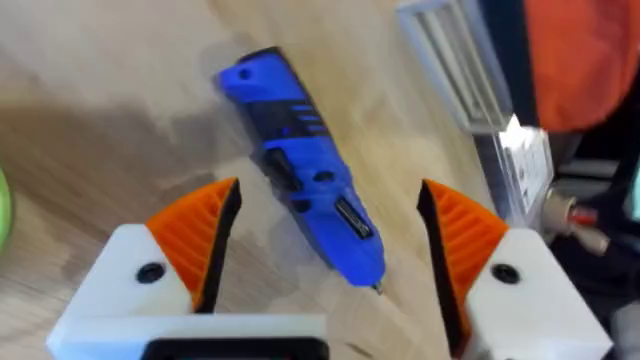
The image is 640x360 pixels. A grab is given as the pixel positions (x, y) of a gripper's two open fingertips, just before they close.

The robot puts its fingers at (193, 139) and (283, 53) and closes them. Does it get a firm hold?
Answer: No

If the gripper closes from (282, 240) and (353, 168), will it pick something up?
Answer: Yes

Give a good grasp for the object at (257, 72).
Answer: [[268, 226], [342, 143]]

